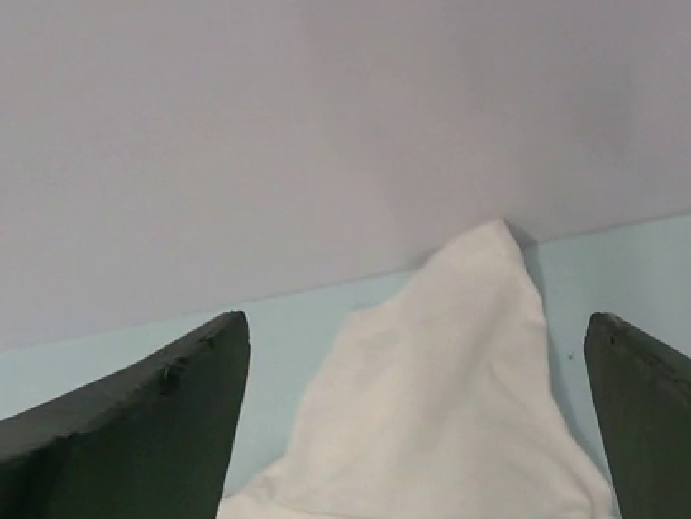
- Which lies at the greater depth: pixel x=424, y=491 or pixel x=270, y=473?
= pixel x=270, y=473
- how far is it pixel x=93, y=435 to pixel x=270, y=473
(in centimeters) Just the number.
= 35.2
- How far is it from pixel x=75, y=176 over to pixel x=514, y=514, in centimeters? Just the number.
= 28.5
